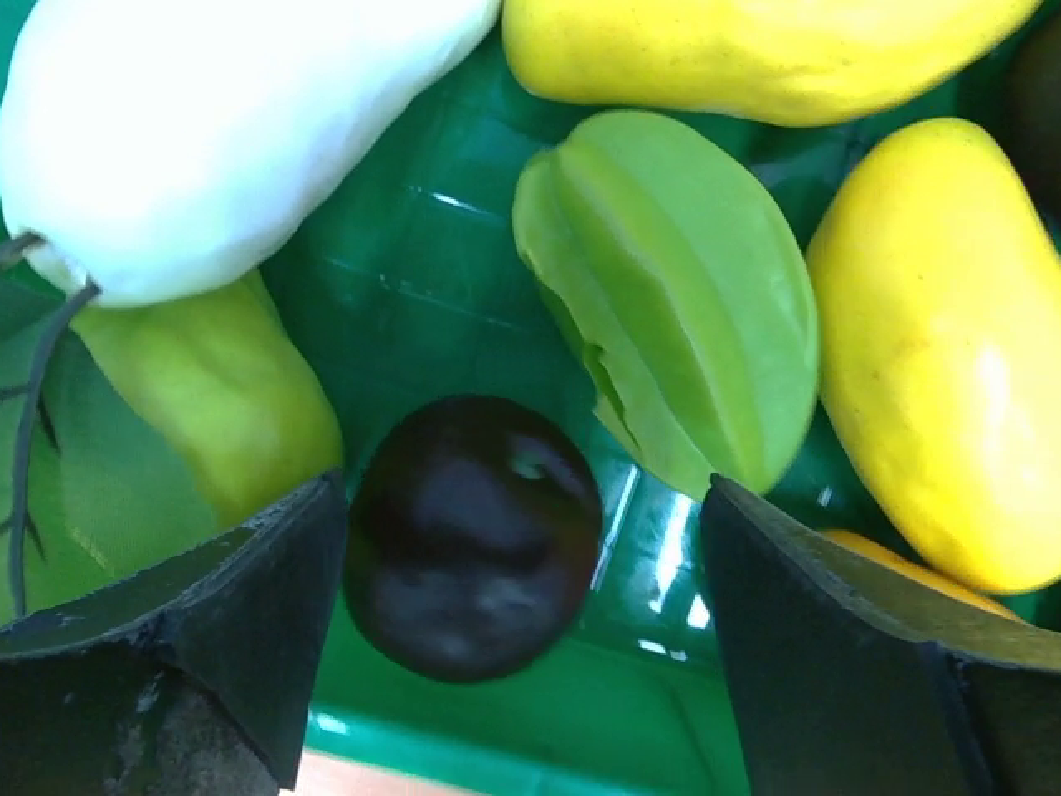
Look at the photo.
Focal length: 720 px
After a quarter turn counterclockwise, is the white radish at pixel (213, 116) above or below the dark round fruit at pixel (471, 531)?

below

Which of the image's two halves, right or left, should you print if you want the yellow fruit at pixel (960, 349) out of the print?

left

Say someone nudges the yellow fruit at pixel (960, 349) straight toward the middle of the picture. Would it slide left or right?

left

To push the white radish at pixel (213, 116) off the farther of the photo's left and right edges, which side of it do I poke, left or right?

left

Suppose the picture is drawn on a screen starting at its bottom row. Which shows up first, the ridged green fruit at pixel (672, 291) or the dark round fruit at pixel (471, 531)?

the dark round fruit

